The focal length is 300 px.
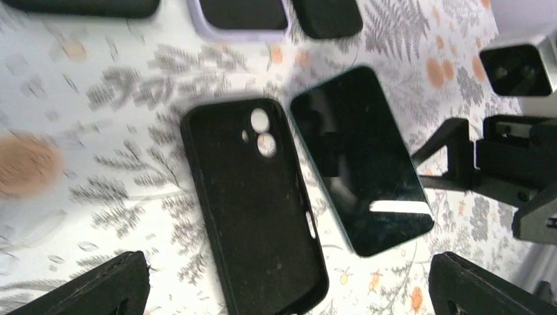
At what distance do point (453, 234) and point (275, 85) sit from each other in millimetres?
283

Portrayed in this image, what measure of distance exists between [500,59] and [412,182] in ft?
0.345

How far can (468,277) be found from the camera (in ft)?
0.242

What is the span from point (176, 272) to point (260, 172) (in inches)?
3.16

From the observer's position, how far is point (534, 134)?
207 mm

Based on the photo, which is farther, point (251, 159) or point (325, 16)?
point (325, 16)

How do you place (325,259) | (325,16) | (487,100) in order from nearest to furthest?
1. (325,259)
2. (325,16)
3. (487,100)

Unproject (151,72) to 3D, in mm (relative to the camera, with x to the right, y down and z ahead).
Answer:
(-75, -51, 180)

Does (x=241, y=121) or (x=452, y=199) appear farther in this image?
(x=452, y=199)

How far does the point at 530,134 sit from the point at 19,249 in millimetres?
310

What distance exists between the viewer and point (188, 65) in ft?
0.638

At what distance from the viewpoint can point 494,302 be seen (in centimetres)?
6.4

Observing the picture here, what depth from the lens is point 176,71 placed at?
18.9cm

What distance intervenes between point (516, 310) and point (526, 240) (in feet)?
0.404

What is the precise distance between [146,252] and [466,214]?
38.0 cm

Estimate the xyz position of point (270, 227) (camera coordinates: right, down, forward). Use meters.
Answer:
(-0.005, 0.048, 0.206)

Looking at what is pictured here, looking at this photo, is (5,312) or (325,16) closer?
(5,312)

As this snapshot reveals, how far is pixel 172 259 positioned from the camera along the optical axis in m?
0.171

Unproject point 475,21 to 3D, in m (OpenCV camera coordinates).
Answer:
(0.332, -0.229, 0.496)

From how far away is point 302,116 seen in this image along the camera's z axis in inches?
9.05

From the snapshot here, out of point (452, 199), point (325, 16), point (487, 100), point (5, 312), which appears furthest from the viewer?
point (487, 100)

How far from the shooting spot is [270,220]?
0.207m

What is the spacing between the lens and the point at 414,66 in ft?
1.171
